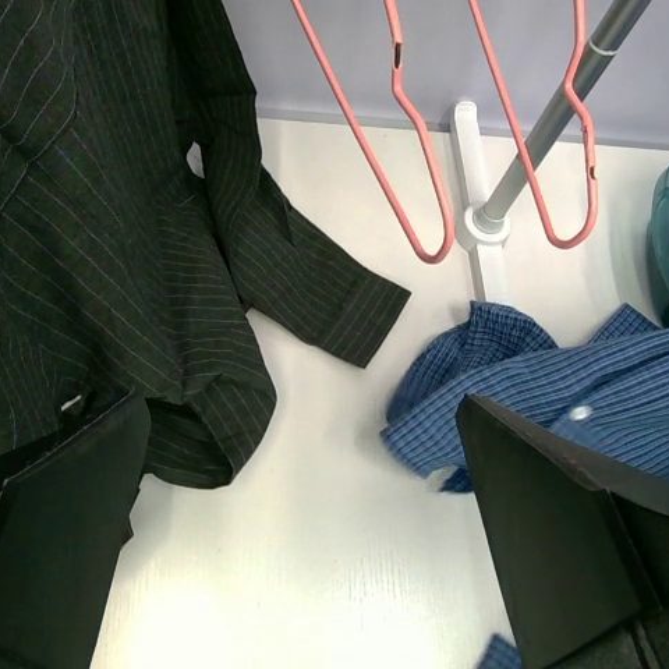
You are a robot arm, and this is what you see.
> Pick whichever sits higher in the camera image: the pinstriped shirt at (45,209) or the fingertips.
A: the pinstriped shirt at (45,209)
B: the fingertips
A
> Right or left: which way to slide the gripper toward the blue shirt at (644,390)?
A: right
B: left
A
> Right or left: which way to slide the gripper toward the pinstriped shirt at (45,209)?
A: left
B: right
A
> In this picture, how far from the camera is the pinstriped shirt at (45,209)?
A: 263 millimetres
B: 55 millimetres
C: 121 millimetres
A
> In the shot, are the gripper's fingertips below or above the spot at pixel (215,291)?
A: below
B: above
A
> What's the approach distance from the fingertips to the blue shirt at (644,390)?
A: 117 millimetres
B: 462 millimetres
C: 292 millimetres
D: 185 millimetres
D
